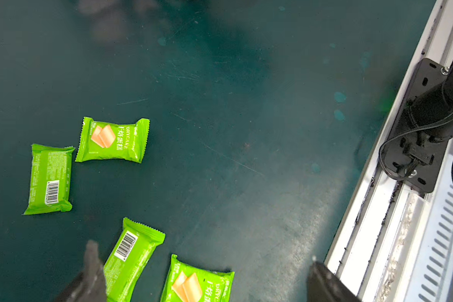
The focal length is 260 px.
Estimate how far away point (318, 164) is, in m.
0.343
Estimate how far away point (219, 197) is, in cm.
32.1
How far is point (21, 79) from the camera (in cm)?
36.1
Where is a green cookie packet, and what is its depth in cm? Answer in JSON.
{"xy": [52, 159], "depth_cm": 31.2}
